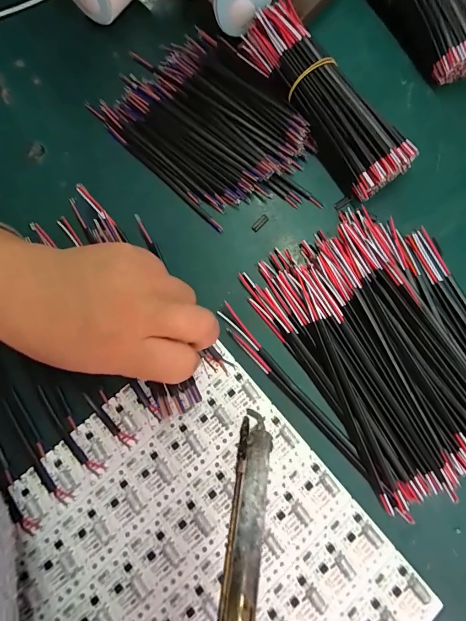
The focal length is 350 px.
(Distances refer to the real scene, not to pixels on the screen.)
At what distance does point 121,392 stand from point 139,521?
0.272ft

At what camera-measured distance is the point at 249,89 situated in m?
0.28

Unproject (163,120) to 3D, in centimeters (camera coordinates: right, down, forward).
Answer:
(-6.0, -16.8, 29.3)

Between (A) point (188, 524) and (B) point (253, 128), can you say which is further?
(B) point (253, 128)

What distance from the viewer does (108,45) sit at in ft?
1.04

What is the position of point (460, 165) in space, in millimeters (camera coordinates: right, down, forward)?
(197, -126, 269)

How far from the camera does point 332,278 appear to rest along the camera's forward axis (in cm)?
25.4

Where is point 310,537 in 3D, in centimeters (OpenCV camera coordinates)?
(5.3, 14.7, 24.7)

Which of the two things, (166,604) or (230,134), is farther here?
(230,134)

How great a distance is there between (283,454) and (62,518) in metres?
0.15

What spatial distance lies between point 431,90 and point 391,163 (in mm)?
118

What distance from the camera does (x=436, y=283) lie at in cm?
25.6

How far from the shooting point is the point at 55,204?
30.1 cm

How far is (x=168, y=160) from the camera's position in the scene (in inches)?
11.43

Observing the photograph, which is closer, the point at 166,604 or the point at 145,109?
the point at 166,604

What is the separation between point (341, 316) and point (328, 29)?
11.01 inches

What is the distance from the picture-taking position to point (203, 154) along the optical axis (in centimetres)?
28.6

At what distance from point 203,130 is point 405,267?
0.20m

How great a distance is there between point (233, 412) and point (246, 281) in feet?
0.32

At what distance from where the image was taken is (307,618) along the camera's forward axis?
24.1 cm

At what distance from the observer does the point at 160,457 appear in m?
0.26
